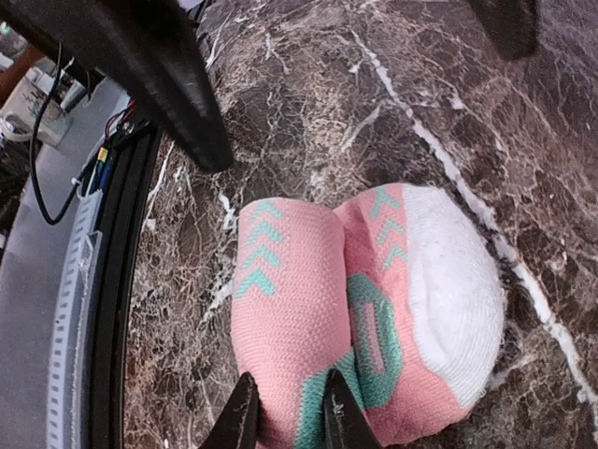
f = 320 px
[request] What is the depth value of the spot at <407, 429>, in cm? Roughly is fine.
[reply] Approximately 8 cm.
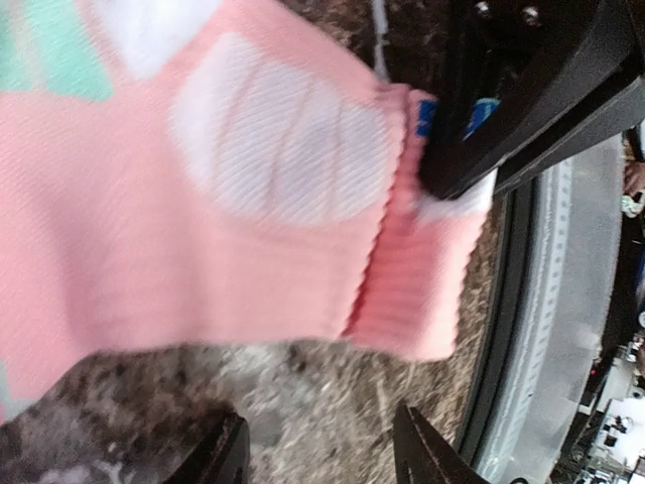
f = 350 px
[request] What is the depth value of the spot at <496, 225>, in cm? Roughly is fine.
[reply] Approximately 16 cm.
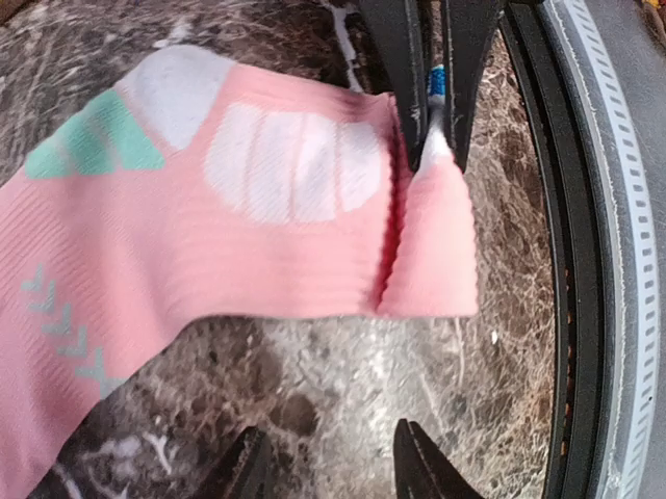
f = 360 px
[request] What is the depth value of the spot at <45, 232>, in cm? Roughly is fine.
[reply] Approximately 9 cm.
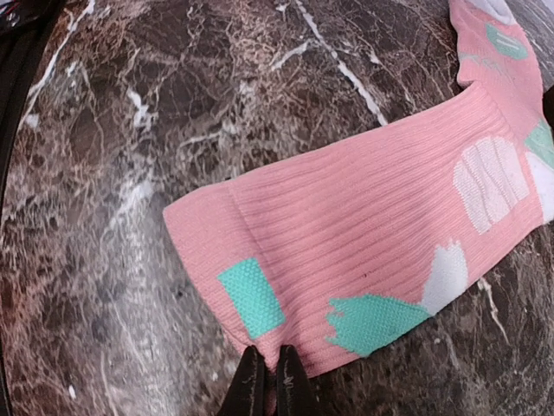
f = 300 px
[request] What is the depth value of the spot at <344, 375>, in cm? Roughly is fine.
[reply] Approximately 10 cm.
